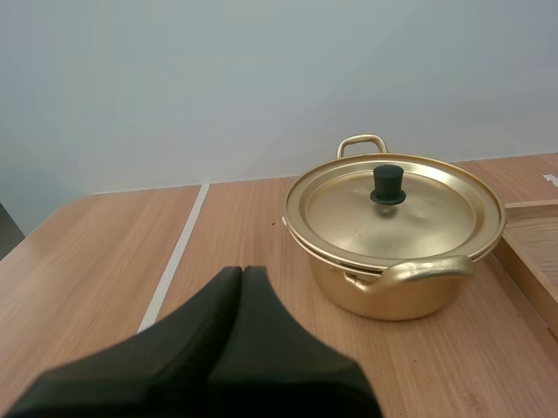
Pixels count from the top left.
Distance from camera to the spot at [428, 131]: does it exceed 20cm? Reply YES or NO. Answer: YES
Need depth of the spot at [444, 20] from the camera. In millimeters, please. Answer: 381mm
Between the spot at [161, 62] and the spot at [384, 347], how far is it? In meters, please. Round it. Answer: 0.39m
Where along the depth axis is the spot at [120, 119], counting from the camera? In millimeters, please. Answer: 447mm
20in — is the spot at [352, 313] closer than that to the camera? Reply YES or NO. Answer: YES
